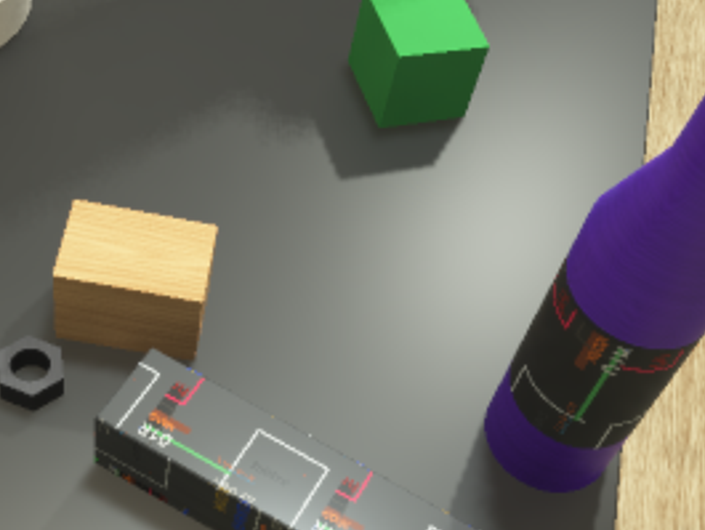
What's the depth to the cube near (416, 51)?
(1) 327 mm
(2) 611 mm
2
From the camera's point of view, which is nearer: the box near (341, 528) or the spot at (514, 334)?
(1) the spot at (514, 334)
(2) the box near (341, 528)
2
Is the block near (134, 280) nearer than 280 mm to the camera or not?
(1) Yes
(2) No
2
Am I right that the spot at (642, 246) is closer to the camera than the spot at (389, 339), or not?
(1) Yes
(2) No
1
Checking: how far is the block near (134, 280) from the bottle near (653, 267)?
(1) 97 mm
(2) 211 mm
2
